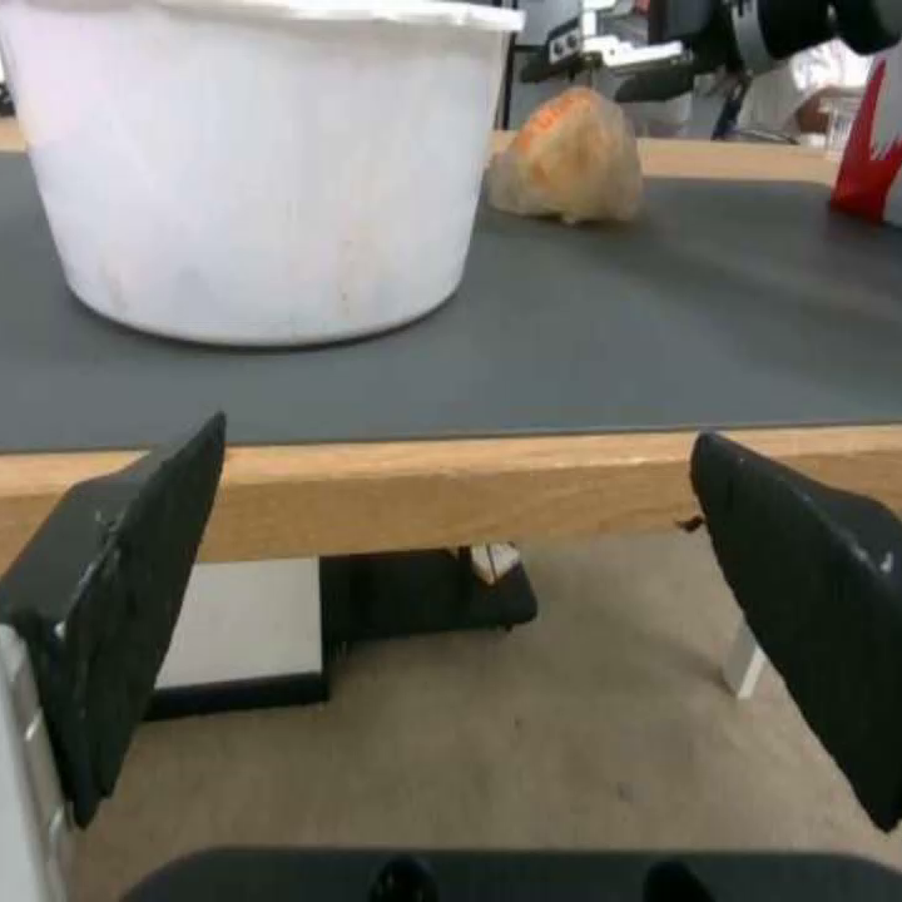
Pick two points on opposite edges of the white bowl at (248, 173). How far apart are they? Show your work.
Physical span ≈ 18.7 cm
Opposite edges: (33, 173), (484, 173)
Apparent span = 484 - 33 = 451 px
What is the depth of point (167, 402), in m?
0.217
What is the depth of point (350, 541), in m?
0.213
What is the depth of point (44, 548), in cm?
8.7
